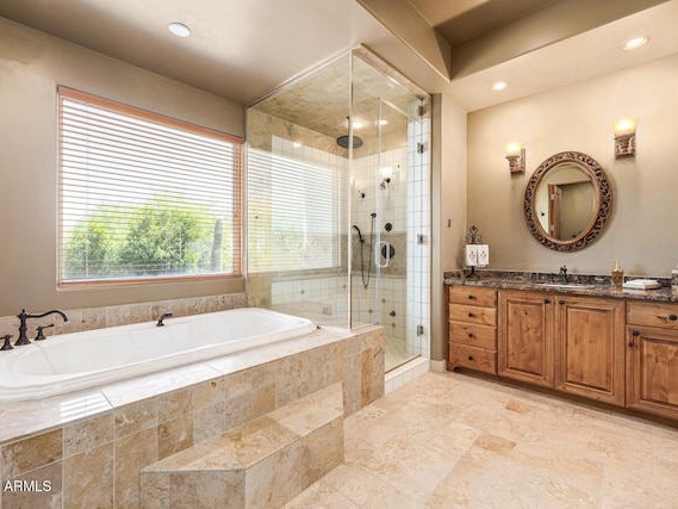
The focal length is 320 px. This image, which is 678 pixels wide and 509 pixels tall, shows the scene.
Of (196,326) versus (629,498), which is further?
(196,326)

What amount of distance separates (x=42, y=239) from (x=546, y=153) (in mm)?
4012

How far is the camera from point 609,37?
7.06 feet

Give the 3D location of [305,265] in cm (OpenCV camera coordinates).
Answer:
(-35, 11, 341)

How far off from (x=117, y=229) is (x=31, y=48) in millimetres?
1227

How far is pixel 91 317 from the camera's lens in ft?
7.75

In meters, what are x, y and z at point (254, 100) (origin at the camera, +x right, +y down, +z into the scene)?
(-0.82, -1.49, 3.17)

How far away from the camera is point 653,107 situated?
2.42 meters

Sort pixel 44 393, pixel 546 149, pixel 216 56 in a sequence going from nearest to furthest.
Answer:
pixel 44 393 < pixel 216 56 < pixel 546 149

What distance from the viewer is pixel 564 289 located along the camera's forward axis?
235cm

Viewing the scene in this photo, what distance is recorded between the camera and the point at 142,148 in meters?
2.64

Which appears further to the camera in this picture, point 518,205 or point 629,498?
point 518,205

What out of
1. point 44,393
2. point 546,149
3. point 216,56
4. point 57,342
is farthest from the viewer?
point 546,149

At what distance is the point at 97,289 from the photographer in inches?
94.4

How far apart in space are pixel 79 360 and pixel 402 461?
2.05m

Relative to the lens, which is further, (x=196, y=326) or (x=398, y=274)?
(x=398, y=274)

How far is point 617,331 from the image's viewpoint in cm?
213

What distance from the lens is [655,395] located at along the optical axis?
78.4 inches

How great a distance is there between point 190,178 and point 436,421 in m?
2.79

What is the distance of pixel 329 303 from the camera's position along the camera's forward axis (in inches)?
114

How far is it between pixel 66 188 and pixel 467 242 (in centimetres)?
345

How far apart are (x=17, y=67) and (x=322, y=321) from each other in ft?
8.68

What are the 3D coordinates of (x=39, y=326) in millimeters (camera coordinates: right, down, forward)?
(-1942, 466, 2161)
